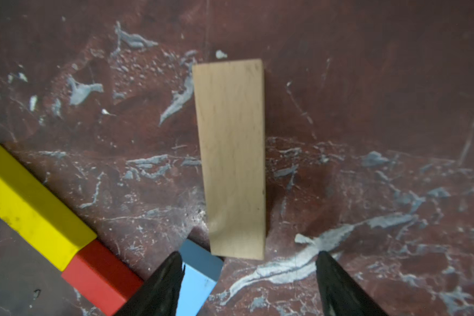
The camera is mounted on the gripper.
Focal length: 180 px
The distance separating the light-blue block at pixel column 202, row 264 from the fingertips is 1.3 inches.
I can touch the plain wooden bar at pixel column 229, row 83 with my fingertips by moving 0.3 inches left, 3.1 inches up and 0.7 inches forward.
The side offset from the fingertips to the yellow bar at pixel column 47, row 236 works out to 5.2 inches left.
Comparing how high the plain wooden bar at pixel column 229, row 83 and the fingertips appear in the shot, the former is higher.
